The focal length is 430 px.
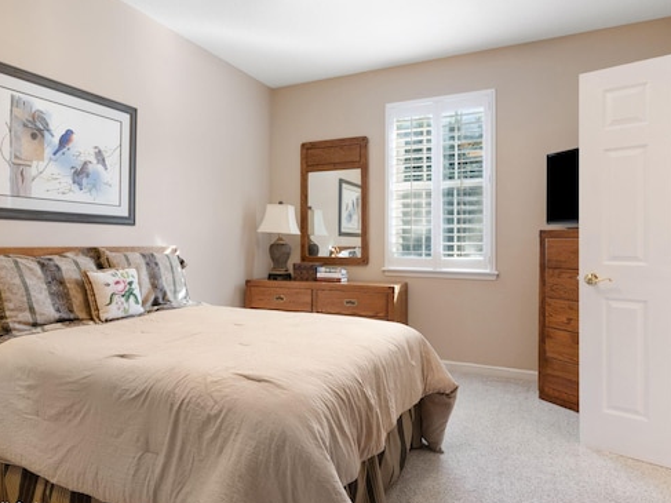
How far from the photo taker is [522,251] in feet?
11.5

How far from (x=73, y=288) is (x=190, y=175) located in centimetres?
151

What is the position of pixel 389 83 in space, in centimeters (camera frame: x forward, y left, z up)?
(399, -51, 159)

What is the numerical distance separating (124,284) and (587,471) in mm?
2560

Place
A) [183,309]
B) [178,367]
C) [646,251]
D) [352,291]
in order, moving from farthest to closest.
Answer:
[352,291], [183,309], [646,251], [178,367]

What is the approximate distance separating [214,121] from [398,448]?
3.00 metres

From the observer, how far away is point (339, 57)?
148 inches

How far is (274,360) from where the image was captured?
154cm

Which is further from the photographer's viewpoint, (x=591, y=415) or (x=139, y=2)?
(x=139, y=2)

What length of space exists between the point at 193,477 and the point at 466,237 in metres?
3.02

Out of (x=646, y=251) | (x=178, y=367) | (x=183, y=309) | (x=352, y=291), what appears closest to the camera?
(x=178, y=367)

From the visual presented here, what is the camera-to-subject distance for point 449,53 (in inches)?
144

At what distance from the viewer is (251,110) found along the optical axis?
4226 mm

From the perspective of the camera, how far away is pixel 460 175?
3.74 meters

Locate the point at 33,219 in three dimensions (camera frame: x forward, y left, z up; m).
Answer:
(2.43, 1.69, 0.18)

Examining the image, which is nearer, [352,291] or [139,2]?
[139,2]

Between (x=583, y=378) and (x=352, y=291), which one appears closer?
(x=583, y=378)

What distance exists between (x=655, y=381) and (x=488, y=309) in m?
1.55

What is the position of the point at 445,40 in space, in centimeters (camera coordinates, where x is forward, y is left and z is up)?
(341, -90, 171)

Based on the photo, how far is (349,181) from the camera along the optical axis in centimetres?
415

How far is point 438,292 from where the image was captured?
381cm

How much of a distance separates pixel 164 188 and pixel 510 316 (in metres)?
2.94

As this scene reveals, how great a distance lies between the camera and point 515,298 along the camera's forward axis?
139 inches
